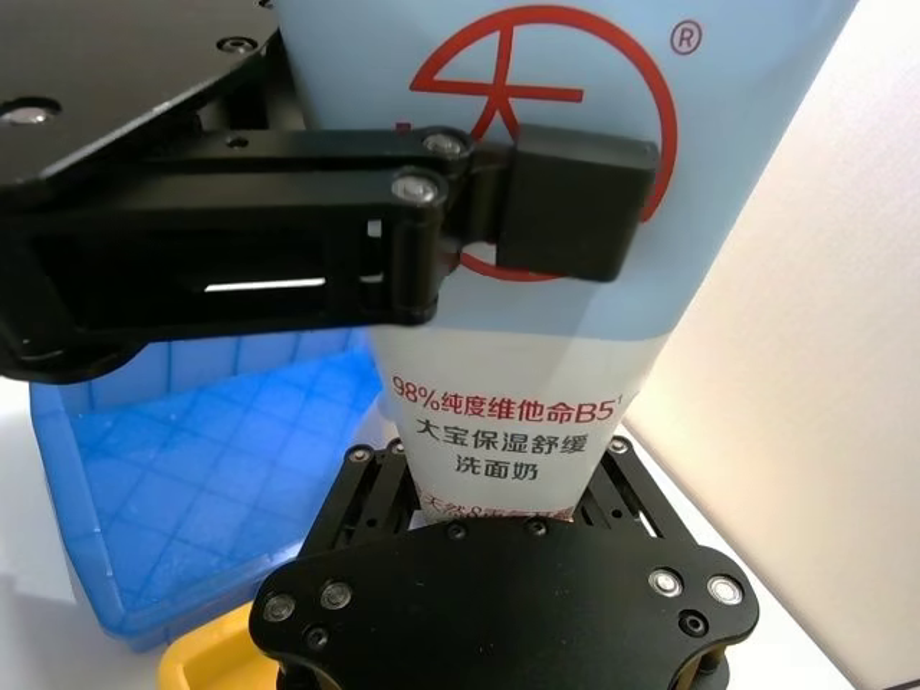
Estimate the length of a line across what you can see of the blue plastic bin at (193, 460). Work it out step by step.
Real size ~ 19.6 cm
Edges: (60, 527), (355, 426)
Apparent size = sqrt((355 - 60)**2 + (527 - 426)**2) = 312 px
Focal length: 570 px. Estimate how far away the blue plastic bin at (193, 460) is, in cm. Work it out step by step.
Distance from the camera = focal length * real size / apparent size = 570 * 19.6 / 312 = 35.8 cm
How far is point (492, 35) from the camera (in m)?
0.071
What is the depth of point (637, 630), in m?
0.102
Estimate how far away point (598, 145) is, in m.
0.075
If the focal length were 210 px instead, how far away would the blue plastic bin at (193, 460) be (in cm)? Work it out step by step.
Distance from the camera = focal length * real size / apparent size = 210 * 19.6 / 312 = 13.2 cm
